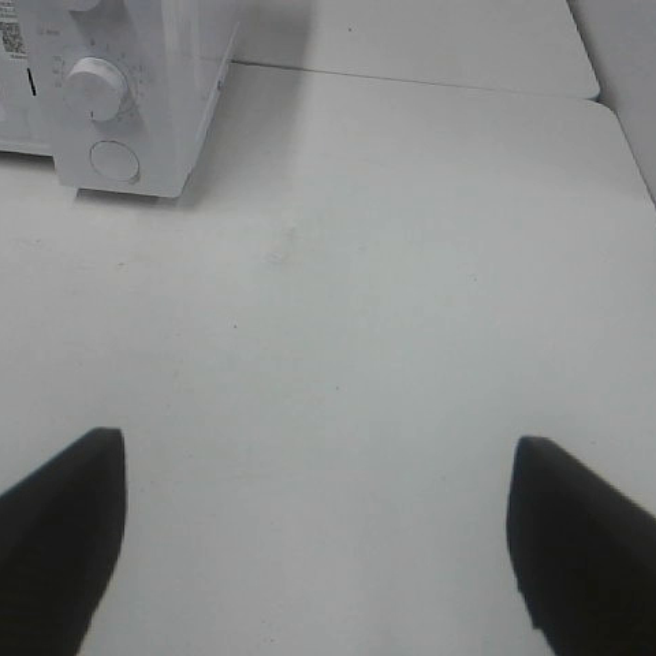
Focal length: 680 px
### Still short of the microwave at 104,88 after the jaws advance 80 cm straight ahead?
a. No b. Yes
a

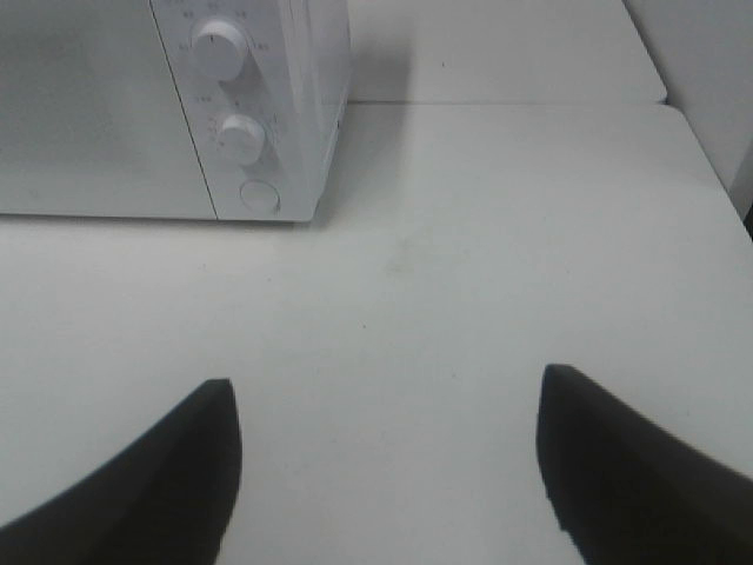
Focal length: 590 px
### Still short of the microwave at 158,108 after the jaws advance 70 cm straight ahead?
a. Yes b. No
b

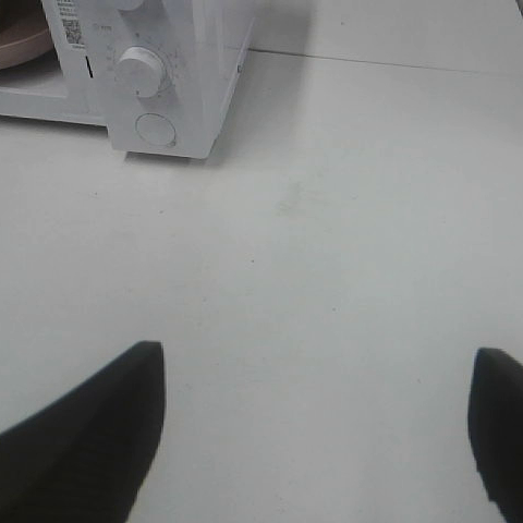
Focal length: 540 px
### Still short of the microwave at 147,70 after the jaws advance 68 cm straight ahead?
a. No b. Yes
a

